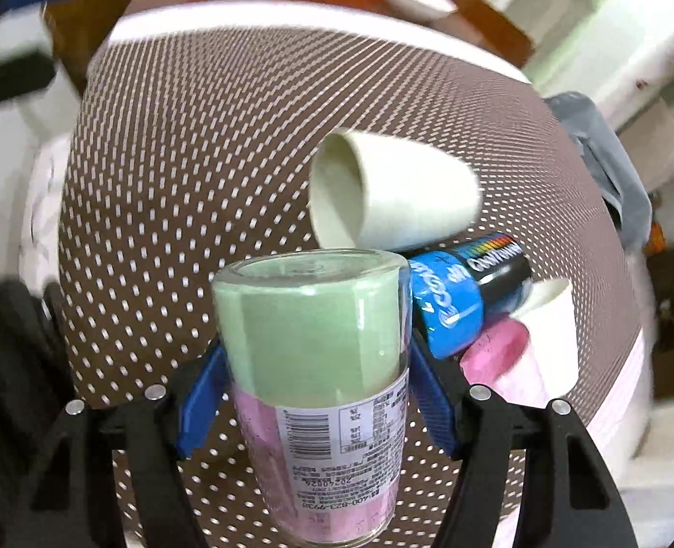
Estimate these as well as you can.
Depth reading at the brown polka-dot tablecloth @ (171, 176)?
From where the picture was taken, the brown polka-dot tablecloth @ (171, 176) is about 180 millimeters away.

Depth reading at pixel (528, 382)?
From where the picture was taken, pixel (528, 382) is about 148 millimeters away.

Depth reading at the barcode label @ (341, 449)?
From where the picture was taken, the barcode label @ (341, 449) is about 76 millimeters away.

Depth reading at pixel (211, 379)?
From where the picture was taken, pixel (211, 379) is about 84 millimeters away.

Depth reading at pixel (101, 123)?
From where the picture was taken, pixel (101, 123) is about 172 millimeters away.

